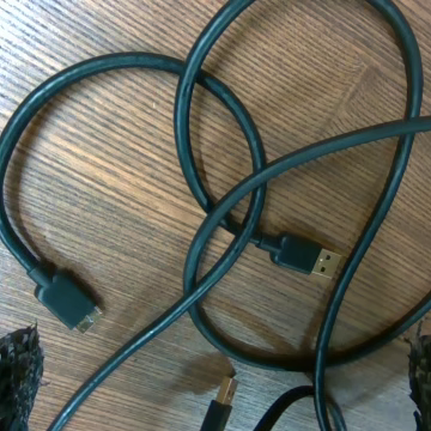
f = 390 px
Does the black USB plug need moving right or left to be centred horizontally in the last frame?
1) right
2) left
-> 1
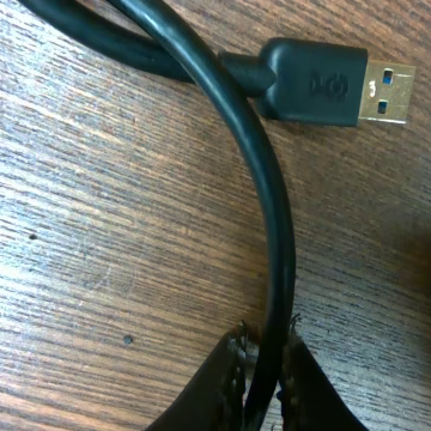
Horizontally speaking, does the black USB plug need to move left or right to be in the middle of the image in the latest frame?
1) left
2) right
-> 1
